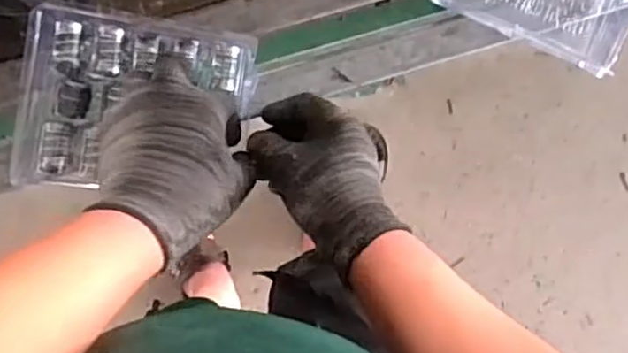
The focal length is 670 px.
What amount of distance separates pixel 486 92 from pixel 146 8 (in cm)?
99.4

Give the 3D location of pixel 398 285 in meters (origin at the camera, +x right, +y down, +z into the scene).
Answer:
(0.054, 0.069, 0.427)

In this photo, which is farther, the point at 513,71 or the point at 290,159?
the point at 513,71

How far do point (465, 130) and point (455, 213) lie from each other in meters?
0.181

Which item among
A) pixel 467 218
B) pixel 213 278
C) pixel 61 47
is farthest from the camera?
pixel 467 218

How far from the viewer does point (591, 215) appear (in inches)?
58.14

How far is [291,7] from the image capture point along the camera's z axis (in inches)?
21.99

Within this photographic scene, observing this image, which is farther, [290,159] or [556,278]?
[556,278]

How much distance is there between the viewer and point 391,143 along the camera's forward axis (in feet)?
4.610

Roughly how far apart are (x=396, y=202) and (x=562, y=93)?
434mm

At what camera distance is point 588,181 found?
4.828 feet

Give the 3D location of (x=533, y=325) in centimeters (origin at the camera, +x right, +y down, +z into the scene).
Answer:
(48.7, 32.7, 147.9)

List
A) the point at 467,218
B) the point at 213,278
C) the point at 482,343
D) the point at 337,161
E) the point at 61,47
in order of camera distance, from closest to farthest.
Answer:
the point at 482,343 < the point at 337,161 < the point at 61,47 < the point at 213,278 < the point at 467,218

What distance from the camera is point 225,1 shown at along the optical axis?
556 millimetres

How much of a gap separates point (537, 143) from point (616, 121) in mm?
192

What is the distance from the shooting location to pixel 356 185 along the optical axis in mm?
470

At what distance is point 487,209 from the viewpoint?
144.0 cm

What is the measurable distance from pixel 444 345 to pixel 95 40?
353 mm

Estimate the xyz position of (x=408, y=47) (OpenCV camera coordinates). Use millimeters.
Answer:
(83, -113, 572)

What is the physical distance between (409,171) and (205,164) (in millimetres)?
1005

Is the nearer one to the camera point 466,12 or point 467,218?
point 466,12

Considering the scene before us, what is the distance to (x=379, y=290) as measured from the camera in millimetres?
433

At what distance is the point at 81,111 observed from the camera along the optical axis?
53.4cm
